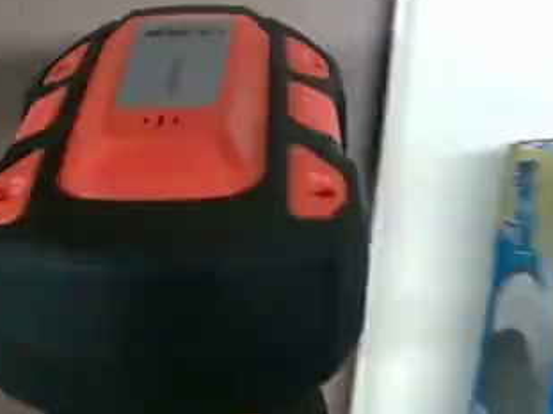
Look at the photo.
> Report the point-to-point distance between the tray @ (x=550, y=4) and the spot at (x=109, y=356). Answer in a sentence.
The distance of the tray @ (x=550, y=4) from the spot at (x=109, y=356) is about 22.2 cm.
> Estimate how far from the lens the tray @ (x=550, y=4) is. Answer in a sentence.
Measured from the camera, the tray @ (x=550, y=4) is 24.7 cm away.
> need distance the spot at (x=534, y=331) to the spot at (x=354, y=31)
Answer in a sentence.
In the real scene, the spot at (x=534, y=331) and the spot at (x=354, y=31) are separated by 12.2 cm, point to point.
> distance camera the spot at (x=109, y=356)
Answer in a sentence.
Relative to the camera, the spot at (x=109, y=356) sits at a depth of 8.0 cm.
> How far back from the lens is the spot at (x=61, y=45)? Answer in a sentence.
The estimated depth of the spot at (x=61, y=45) from the camera is 25.7 cm.
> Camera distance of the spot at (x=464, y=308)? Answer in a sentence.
The range from the camera to the spot at (x=464, y=308) is 27.4 cm.
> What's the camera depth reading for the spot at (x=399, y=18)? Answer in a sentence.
In camera coordinates, the spot at (x=399, y=18) has a depth of 24.5 cm.
